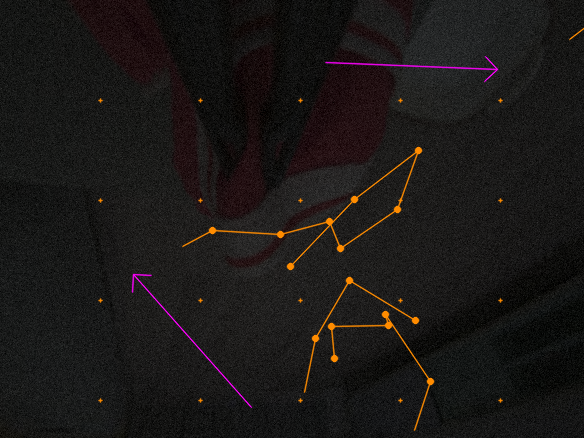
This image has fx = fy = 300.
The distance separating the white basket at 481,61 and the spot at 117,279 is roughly 1237 mm.
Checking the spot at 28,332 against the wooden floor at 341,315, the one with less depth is the spot at 28,332.
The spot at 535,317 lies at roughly 1487 mm from the camera.
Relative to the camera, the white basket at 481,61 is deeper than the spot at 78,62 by 351 mm.
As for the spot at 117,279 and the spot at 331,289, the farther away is the spot at 331,289.
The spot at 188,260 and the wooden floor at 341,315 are 923 mm apart.
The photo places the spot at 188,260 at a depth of 1039 mm.
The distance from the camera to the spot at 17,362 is 627 mm.
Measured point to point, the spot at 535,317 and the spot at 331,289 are 972 mm apart.
